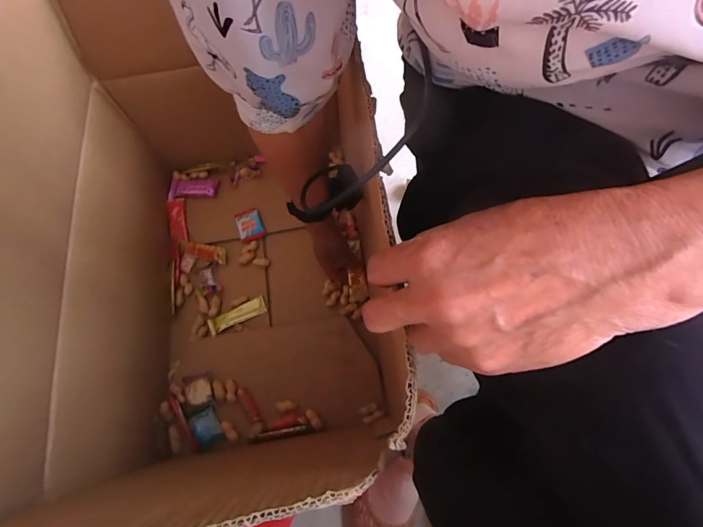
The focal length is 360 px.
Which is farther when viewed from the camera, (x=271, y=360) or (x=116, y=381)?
(x=271, y=360)

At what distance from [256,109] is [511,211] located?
0.235 metres

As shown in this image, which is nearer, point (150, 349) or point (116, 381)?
point (116, 381)

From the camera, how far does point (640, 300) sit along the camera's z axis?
0.478ft

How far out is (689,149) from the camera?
0.725ft

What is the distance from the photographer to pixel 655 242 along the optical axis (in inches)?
5.45

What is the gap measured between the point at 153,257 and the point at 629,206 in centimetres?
69.6

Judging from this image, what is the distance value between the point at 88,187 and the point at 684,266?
0.617 metres

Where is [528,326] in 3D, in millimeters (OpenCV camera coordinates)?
(79, 28, 160)

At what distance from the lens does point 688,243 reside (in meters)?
0.134

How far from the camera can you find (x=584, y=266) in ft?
0.485

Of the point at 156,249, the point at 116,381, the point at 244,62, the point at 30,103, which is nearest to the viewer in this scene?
the point at 244,62

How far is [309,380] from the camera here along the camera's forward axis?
600mm

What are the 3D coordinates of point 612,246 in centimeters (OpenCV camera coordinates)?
(10.4, -0.7, 14.4)

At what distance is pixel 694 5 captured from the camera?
0.439 ft

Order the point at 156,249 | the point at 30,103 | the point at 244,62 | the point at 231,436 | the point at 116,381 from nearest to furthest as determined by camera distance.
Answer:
the point at 244,62
the point at 30,103
the point at 116,381
the point at 231,436
the point at 156,249

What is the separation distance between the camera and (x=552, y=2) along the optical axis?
0.443ft

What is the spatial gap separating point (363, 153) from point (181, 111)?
351mm

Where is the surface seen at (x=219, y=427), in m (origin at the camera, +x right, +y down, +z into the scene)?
(-0.210, 0.261, 0.573)

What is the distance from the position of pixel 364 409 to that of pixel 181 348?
322mm

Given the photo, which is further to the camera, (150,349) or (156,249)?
(156,249)

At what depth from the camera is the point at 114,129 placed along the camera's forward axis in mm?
575

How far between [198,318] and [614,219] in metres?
0.626
